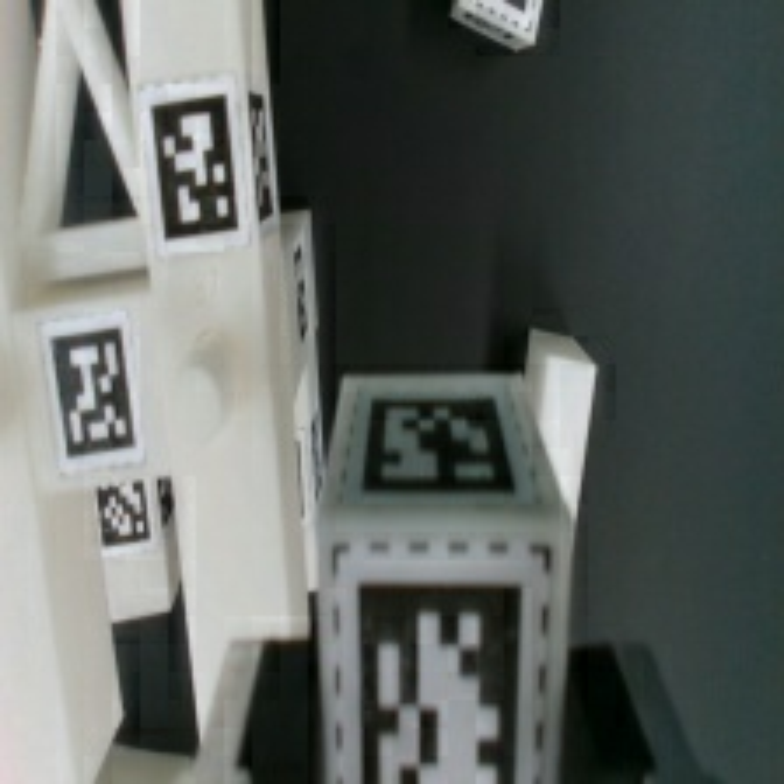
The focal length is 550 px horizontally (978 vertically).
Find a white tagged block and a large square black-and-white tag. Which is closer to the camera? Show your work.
White tagged block: pixel (558, 386), depth: about 23.3 cm
Large square black-and-white tag: pixel (92, 362), depth: about 15.6 cm
Depths: 15.6 < 23.3
Closer: large square black-and-white tag
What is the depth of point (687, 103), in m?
0.247
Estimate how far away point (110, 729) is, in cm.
19.4
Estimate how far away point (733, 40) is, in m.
0.243
